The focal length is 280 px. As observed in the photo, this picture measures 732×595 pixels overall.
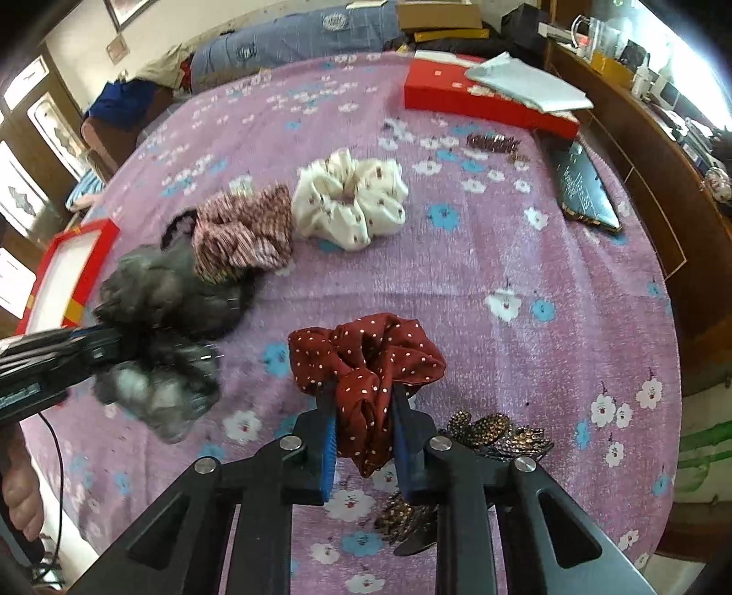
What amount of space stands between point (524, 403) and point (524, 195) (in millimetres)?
183

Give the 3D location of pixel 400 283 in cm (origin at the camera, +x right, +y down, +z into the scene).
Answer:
(2.6, -2.2, 18.7)

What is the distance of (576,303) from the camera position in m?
0.163

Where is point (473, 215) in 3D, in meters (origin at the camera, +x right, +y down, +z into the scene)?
(0.091, -0.081, 0.204)

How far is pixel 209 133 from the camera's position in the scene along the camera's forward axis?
0.341 metres

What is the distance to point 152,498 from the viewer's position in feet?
0.456

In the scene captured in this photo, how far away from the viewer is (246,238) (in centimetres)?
17.7

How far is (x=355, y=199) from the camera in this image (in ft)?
0.618

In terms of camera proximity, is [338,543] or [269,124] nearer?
[338,543]

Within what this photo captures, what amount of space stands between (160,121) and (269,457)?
6.717ft

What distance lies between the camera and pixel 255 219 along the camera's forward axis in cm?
19.1

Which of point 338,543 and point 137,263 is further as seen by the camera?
point 338,543

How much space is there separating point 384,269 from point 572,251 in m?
0.160

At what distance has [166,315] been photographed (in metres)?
0.113

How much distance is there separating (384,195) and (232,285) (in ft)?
0.425

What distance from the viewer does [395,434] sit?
9.1 centimetres

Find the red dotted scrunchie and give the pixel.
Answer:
(366, 362)

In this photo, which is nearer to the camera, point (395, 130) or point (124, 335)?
point (124, 335)

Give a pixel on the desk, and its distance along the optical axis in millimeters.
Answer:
(458, 284), 182 millimeters
